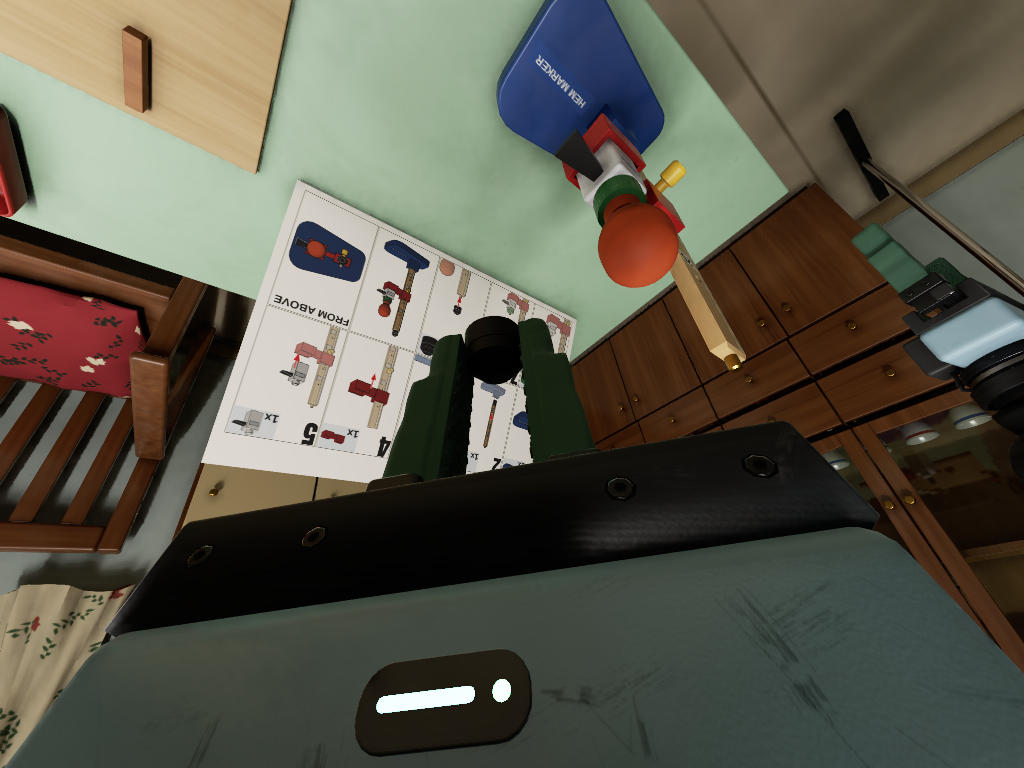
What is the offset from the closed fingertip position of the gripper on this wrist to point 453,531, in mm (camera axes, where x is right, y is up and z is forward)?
(-2, -37, -93)

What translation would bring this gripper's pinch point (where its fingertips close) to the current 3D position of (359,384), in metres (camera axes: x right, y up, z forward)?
(-0.167, -0.014, 0.284)

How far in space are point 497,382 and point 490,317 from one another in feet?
0.080

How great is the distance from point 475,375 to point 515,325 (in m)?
0.024

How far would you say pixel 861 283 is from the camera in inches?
42.62

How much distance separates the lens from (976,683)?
34 mm

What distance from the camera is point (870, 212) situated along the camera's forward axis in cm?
143.6

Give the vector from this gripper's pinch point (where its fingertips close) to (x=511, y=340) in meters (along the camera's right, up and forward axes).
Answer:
(0.006, 0.002, -0.014)

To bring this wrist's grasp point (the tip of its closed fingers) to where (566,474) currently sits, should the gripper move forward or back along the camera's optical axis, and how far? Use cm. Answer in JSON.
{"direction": "back", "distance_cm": 8.9}

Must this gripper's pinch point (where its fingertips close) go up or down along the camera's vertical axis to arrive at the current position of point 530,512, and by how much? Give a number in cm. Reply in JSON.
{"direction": "down", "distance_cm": 3.4}

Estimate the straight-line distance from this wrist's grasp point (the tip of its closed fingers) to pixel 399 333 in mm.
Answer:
341

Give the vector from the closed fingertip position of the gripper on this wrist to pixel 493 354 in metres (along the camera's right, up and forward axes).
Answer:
(0.000, -0.004, -0.017)

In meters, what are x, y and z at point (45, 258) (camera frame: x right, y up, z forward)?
(-1.059, 0.285, 0.868)

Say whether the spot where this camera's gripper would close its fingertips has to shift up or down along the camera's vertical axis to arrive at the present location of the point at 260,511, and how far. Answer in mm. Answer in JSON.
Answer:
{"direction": "down", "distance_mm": 38}

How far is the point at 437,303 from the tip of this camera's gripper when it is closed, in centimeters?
36.3

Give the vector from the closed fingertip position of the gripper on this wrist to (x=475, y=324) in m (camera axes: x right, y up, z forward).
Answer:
(-0.007, 0.008, -0.010)

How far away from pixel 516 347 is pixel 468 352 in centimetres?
1.8

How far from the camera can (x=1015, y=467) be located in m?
0.283

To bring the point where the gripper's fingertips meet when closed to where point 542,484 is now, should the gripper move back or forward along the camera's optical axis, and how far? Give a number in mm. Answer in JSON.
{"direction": "back", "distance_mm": 89}

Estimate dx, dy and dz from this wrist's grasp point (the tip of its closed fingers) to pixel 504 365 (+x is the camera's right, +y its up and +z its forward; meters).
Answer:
(0.004, -0.007, -0.016)
